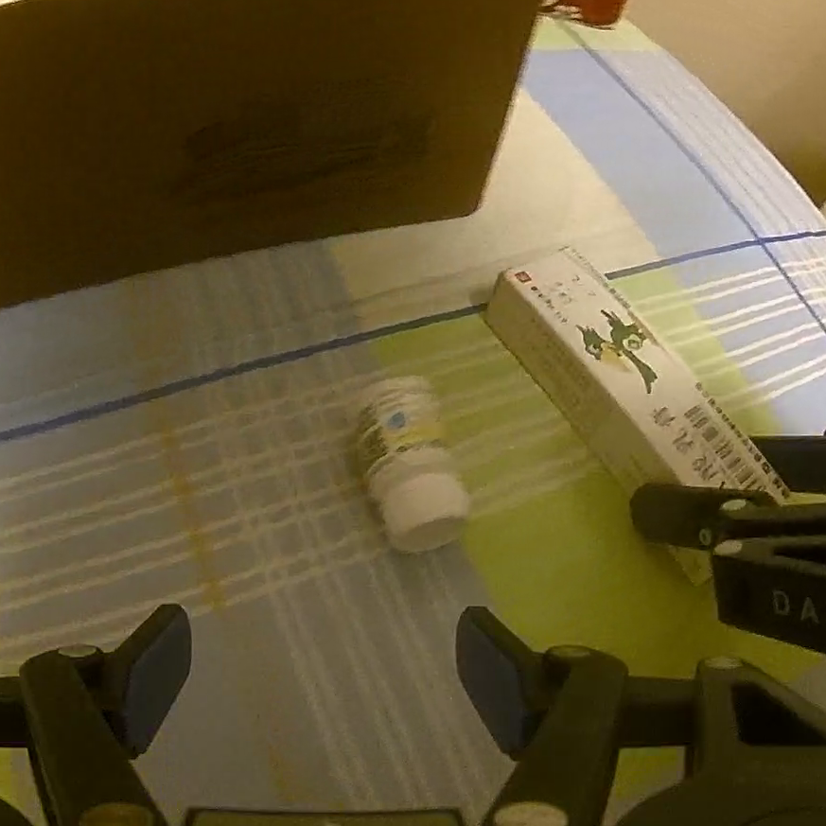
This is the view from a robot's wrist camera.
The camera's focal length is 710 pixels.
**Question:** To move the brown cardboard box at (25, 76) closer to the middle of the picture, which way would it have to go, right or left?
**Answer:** right

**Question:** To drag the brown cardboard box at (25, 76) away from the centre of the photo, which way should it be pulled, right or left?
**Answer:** left

